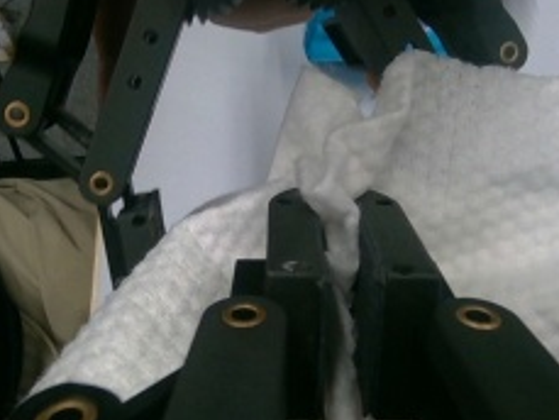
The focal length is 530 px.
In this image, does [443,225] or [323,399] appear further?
[443,225]

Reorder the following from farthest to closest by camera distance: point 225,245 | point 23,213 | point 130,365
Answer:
point 23,213, point 225,245, point 130,365

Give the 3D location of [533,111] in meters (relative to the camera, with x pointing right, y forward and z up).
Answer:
(0.055, 0.115, 0.022)

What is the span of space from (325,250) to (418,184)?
3.1cm

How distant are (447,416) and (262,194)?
2.64 inches

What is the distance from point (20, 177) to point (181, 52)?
234 mm

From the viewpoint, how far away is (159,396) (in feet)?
0.216

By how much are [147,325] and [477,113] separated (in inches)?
3.23

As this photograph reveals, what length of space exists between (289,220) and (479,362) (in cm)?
4.2

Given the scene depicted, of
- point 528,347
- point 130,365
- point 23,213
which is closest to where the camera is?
point 528,347

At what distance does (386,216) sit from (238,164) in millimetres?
238

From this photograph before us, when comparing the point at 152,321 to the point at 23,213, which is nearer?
the point at 152,321

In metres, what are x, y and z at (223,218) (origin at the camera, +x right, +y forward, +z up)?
(-0.012, 0.117, -0.002)

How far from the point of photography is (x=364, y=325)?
0.281 feet

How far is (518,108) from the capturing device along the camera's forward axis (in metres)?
0.116

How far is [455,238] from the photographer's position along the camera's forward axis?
115 millimetres

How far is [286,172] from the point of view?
128 mm

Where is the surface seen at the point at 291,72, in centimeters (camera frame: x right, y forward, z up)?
(0.8, 36.2, 9.5)

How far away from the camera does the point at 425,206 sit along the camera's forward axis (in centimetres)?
11.7

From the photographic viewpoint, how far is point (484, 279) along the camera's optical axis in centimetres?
11.3

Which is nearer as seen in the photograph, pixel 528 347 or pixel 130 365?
pixel 528 347

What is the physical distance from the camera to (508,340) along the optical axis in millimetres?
65

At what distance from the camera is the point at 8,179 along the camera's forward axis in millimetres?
454
